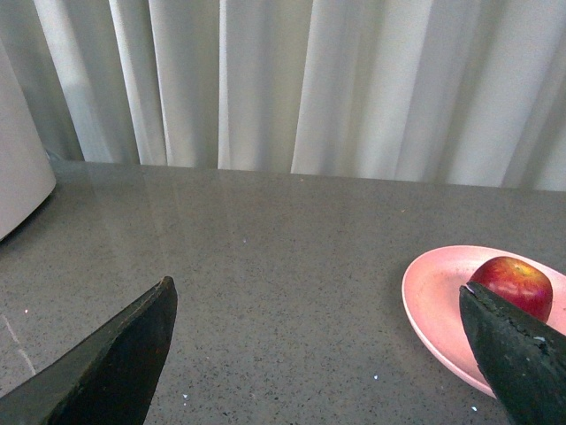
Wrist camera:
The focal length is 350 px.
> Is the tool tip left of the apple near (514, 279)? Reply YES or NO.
YES
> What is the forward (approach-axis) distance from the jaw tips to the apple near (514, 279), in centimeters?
roughly 19.9 centimeters
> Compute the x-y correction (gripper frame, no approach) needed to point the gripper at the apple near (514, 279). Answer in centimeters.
22.7 centimeters right; 16.2 centimeters down
